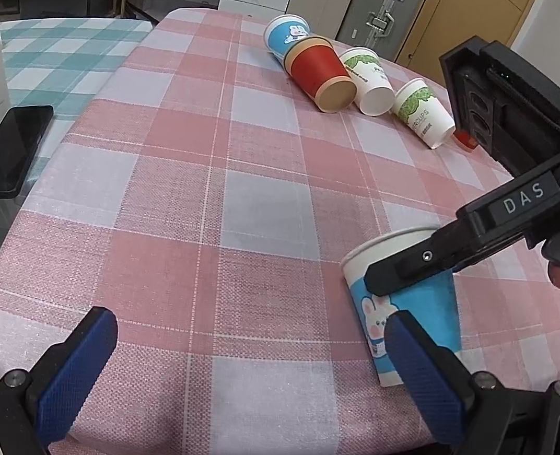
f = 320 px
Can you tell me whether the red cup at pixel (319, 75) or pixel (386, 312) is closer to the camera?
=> The closer one is pixel (386, 312).
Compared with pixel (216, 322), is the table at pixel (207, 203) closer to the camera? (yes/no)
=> No.
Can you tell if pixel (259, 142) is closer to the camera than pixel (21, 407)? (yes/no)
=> No.
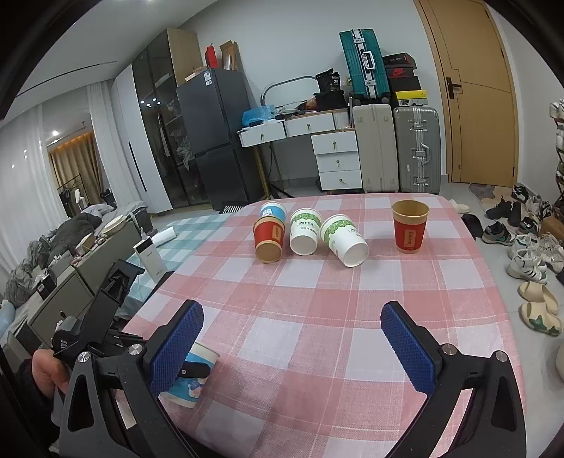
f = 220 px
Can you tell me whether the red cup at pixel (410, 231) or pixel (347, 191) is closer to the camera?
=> The closer one is the red cup at pixel (410, 231).
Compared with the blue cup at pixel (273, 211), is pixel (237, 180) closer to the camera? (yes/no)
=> No.
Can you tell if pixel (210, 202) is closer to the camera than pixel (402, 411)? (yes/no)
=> No.
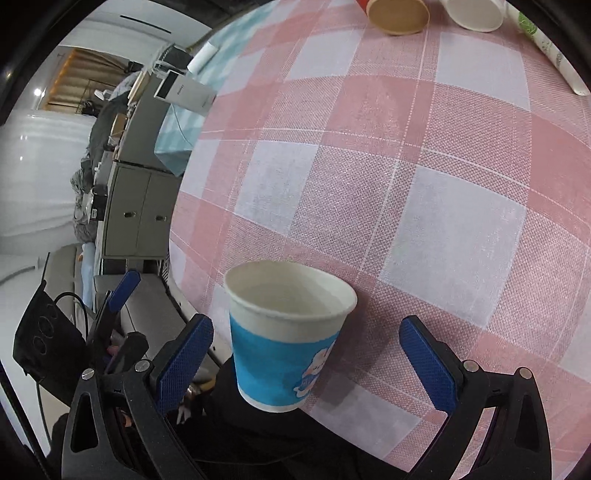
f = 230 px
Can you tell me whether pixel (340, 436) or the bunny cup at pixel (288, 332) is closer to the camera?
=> The closer one is the bunny cup at pixel (288, 332).
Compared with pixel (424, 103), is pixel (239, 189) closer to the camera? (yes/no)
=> No.
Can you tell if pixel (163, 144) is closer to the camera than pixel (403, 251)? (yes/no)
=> No.
